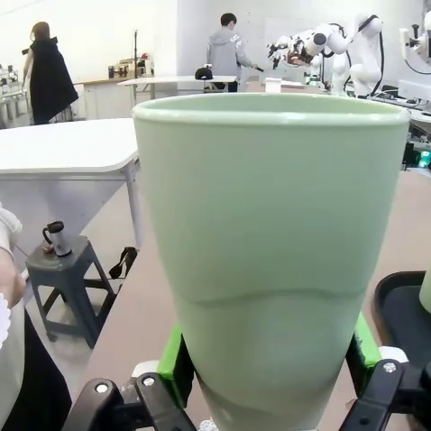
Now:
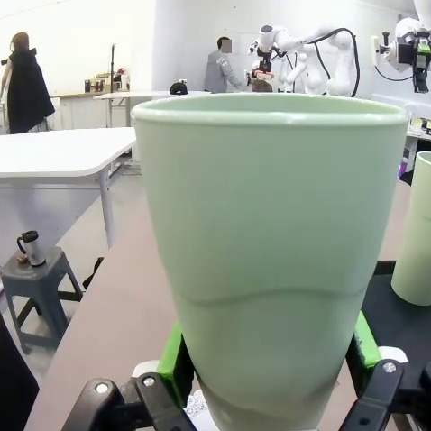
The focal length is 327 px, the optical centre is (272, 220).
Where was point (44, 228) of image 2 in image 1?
[70, 214]
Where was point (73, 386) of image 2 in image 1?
hidden
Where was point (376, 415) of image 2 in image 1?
on the gripper
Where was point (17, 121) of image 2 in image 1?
[40, 109]
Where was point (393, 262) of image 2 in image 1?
[422, 274]
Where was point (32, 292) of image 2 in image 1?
[57, 282]
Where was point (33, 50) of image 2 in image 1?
[54, 39]
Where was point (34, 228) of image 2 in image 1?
[60, 217]
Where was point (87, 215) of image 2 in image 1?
[113, 201]
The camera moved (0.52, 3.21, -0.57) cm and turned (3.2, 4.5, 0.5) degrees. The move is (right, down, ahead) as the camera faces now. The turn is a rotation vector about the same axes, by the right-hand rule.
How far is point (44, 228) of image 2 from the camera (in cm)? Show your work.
In image 1: (70, 214)
Lens distortion: too large to triangulate
Estimated depth: about 213.7 cm
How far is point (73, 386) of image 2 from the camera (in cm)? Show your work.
In image 1: hidden, so can't triangulate
Estimated depth: about 20.4 cm
